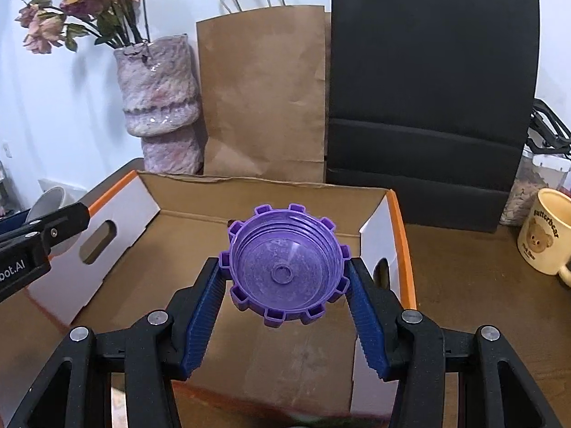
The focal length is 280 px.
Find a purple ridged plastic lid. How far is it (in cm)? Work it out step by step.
Location: (285, 259)
Endpoints: (221, 267), (344, 263)
Size in pixels = √((344 − 221)² + (267 − 263)²) = 123 px
Real size ≈ 4.8 cm
Depth = focal length × real size / size in pixels = 280 × 4.8 / 123 = 10.9 cm
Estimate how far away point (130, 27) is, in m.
0.311
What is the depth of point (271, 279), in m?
0.106
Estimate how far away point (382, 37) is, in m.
0.251
